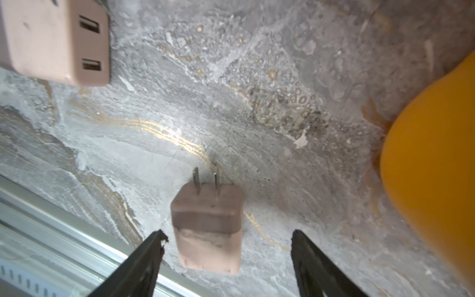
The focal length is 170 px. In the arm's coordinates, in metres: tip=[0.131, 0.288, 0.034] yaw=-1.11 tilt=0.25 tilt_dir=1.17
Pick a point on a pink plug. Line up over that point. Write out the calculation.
Pink plug: at (208, 226)
Going straight down, the gripper lands at: (231, 242)
Offset right in the image ≈ -0.013 m
Offset up in the image ≈ 0.011 m
Image right, in the arm's axes = (cos(yaw), sin(yaw)) = (cos(-1.11), sin(-1.11)) = (0.445, -0.896)
Image up, in the arm's axes = (-sin(yaw), cos(yaw)) = (0.896, 0.445)
Move = offset right × image right + offset up × image up = -0.013 × (0.445, -0.896) + 0.011 × (0.896, 0.445) = (0.004, 0.017) m
Target = tip + move = (0.131, 0.288) + (0.004, 0.017) = (0.135, 0.305) m
Distance to move = √(0.004² + 0.017²) = 0.017 m
Already lined up (within 0.02 m)? 0.017 < 0.02, so yes
